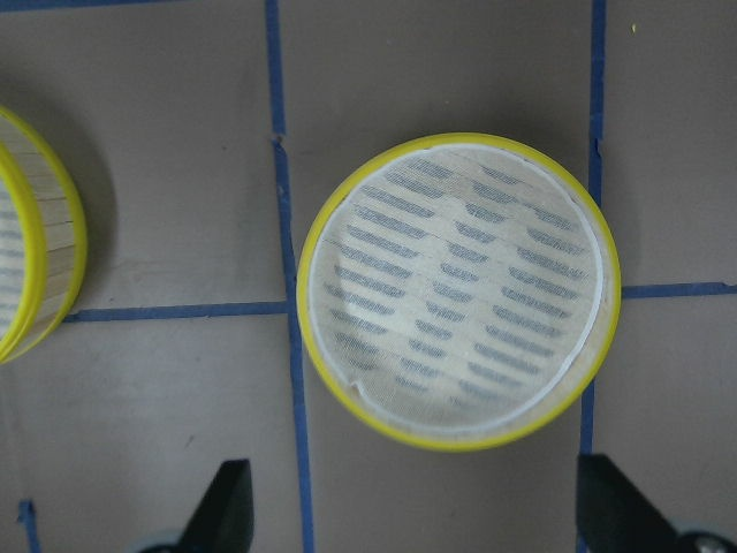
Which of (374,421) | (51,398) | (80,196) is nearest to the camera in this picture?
(374,421)

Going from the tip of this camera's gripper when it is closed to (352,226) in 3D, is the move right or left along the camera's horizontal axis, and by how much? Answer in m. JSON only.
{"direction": "left", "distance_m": 0.025}

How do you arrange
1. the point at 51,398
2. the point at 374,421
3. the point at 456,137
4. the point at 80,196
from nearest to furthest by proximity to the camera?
1. the point at 456,137
2. the point at 374,421
3. the point at 80,196
4. the point at 51,398

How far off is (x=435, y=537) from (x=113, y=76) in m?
0.459

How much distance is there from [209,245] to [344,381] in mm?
152

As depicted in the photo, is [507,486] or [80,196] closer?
[80,196]

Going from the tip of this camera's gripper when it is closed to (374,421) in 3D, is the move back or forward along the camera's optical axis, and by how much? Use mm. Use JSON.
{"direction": "forward", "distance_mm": 222}

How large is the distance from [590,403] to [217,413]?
31.2 cm

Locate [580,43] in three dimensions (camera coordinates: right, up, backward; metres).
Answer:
(0.154, 0.171, -0.392)

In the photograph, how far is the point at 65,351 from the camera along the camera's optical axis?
44.3cm

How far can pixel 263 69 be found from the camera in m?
0.399

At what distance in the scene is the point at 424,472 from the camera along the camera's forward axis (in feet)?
1.504

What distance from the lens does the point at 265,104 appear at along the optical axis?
404 millimetres

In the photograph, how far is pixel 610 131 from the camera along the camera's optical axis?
0.403 meters

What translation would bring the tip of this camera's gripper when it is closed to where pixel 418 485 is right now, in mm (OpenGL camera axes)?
(29, -122, -301)

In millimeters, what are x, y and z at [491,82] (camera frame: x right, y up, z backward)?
(89, 144, -398)

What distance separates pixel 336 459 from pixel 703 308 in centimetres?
32.4

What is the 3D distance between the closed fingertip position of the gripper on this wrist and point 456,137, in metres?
0.239

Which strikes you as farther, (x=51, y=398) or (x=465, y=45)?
(x=51, y=398)

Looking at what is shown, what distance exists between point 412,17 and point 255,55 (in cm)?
11.9

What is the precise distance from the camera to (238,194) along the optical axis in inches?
16.40

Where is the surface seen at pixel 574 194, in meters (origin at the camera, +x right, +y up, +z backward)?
(0.135, 0.055, -0.355)

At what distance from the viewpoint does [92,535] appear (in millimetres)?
475

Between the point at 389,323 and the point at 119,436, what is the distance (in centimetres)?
25.5

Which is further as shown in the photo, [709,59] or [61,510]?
[61,510]

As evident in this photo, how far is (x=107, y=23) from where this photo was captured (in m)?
0.393

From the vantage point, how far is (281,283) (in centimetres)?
42.9
